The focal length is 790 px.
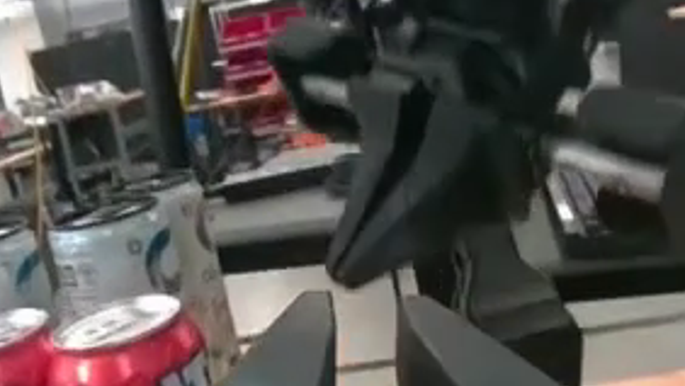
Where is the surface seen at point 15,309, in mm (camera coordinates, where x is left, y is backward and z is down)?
(158, -371, 56)

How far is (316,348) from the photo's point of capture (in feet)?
0.278

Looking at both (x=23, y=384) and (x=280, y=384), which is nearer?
(x=280, y=384)

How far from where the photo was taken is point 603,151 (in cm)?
27.8

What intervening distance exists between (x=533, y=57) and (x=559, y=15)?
0.021 meters

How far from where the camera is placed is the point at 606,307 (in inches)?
35.04

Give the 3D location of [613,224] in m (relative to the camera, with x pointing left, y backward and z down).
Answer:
(-0.100, -0.299, 0.012)

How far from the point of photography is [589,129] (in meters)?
0.266

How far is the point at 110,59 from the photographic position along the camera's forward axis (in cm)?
492.8

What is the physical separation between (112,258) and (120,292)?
16 mm

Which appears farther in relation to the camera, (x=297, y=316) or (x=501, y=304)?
(x=501, y=304)

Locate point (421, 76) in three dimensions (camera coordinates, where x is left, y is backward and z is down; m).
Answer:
(-0.030, -0.307, -0.045)

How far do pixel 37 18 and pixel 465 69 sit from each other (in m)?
4.973

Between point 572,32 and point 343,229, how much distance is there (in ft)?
0.385

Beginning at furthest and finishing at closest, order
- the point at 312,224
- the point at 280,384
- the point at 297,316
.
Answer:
the point at 312,224, the point at 297,316, the point at 280,384

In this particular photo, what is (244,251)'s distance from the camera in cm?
98.8

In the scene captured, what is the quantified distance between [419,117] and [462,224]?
0.146 ft

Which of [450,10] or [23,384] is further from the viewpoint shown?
[23,384]

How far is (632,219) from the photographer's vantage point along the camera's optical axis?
29.0 cm

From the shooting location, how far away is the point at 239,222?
1043 millimetres

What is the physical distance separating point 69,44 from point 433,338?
5.142m

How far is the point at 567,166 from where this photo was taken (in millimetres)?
292

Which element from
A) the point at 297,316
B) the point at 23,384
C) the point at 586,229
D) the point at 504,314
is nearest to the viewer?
the point at 297,316
